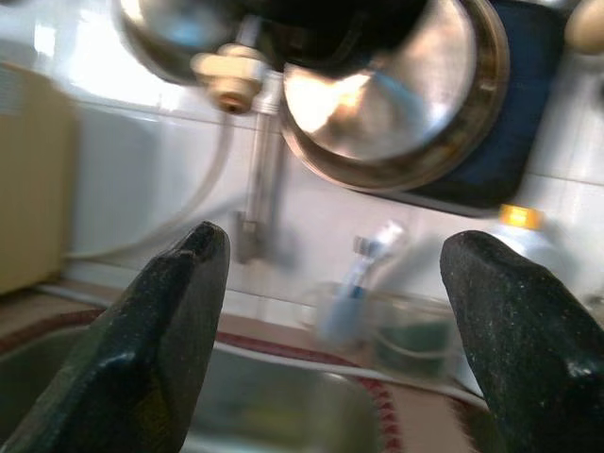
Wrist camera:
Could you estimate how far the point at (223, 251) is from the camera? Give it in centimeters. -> Approx. 9.6 cm
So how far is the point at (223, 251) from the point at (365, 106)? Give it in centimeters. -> Approx. 39.2 cm
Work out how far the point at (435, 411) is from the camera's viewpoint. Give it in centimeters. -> Approx. 40.2 cm
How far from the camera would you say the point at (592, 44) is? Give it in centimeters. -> Approx. 42.9 cm
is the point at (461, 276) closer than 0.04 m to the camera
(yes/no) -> No
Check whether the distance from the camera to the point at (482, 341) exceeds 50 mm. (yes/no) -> Yes
